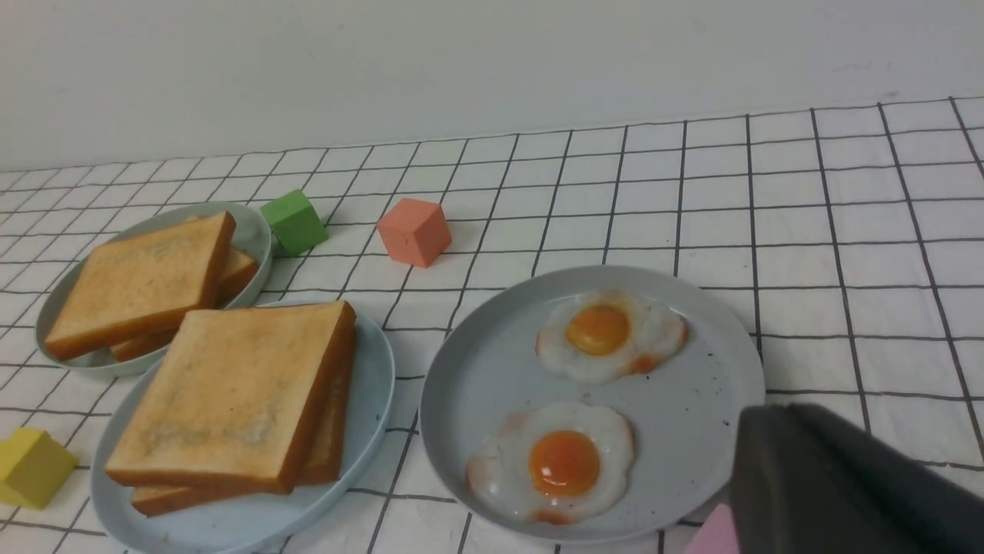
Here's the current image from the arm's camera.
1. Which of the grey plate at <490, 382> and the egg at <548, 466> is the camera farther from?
grey plate
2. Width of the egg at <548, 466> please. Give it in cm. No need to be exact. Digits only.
8
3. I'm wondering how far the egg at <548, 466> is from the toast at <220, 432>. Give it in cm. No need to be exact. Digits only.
18
